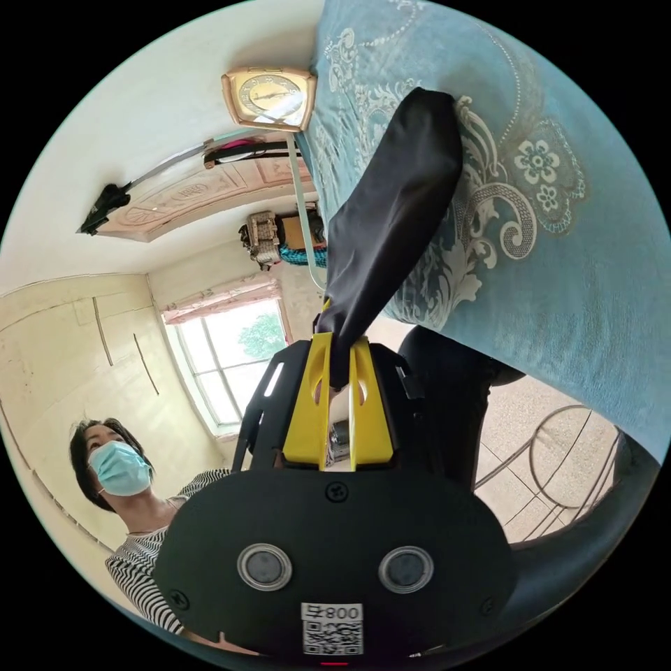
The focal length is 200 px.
[INFO] deeper of pixel [176, 432] and pixel [328, 190]: pixel [176, 432]
[INFO] sensor-to-pixel [185, 465] distance (m): 2.12
[INFO] pixel [256, 233] depth (m): 1.61
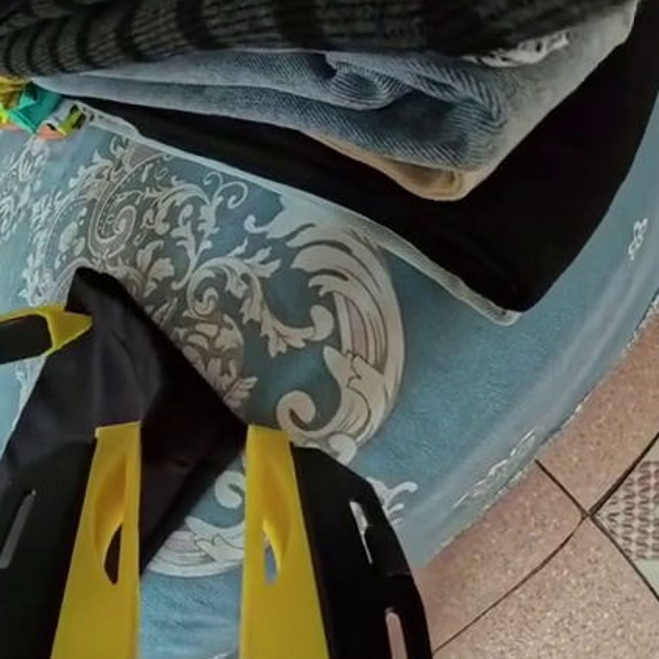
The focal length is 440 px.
[INFO] deeper of pixel [141, 200] and pixel [242, 349]: pixel [141, 200]
[INFO] sensor-to-pixel [202, 400] distance (m): 0.23
[INFO] pixel [160, 225] depth (m): 0.32
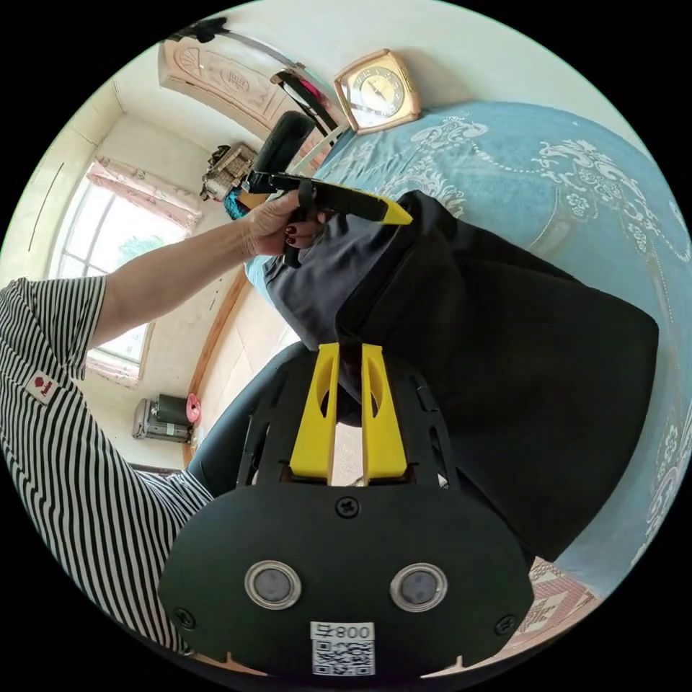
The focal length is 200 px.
[INFO] deeper of pixel [303, 420] and pixel [262, 316]: pixel [262, 316]
[INFO] sensor-to-pixel [209, 351] distance (m): 2.41
[INFO] pixel [193, 351] depth (m): 2.31
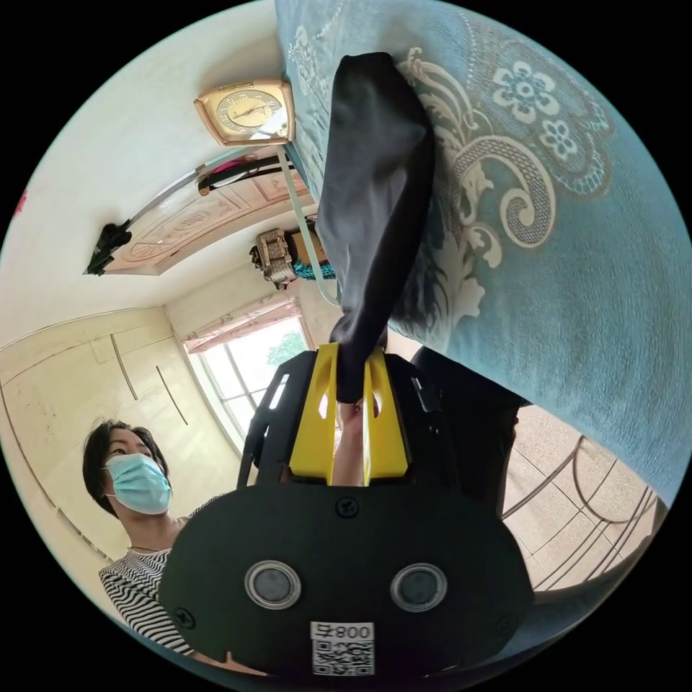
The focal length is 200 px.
[INFO] deeper of pixel [291, 216] and pixel [195, 429]: pixel [195, 429]
[INFO] sensor-to-pixel [480, 342] distance (m): 0.11
[INFO] pixel [174, 346] depth (m): 2.42
